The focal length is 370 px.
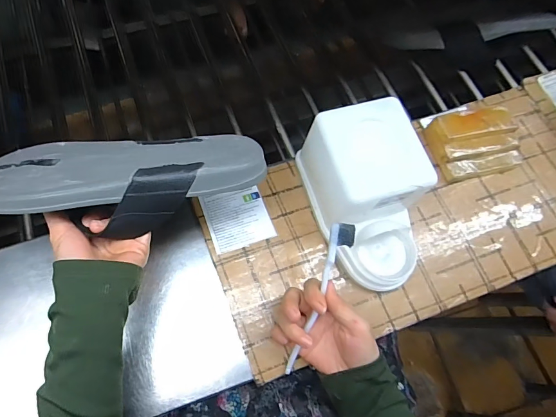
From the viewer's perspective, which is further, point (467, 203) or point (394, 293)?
point (467, 203)

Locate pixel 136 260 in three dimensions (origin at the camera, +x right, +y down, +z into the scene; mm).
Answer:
(-125, 46, 308)

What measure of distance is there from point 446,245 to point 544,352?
0.94 m

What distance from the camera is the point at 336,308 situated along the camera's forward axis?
0.37 meters

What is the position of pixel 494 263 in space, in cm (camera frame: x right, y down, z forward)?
(25.6, 6.7, 48.5)

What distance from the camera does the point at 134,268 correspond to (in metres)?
0.30

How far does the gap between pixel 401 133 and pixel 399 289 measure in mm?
180

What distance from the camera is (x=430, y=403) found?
1.18 metres

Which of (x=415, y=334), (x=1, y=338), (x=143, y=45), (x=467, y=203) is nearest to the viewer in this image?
(x=1, y=338)

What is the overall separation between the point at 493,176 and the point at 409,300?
209 mm

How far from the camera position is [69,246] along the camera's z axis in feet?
0.94

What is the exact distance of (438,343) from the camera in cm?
119.7

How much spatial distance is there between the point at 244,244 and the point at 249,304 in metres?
0.07

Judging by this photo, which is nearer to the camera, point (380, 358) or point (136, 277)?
point (136, 277)

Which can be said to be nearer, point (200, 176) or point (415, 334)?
point (200, 176)

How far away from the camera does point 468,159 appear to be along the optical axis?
1.686 feet

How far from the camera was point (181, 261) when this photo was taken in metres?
0.43

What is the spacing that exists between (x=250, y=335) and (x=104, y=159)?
24.3 centimetres

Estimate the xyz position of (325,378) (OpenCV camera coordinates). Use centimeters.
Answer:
(4.6, 17.7, 39.2)

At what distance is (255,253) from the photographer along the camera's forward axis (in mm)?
439

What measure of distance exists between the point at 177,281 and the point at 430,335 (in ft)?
3.08

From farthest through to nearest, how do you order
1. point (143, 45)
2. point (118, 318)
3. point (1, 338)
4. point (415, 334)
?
point (415, 334) → point (143, 45) → point (1, 338) → point (118, 318)

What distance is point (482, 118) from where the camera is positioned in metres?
0.51
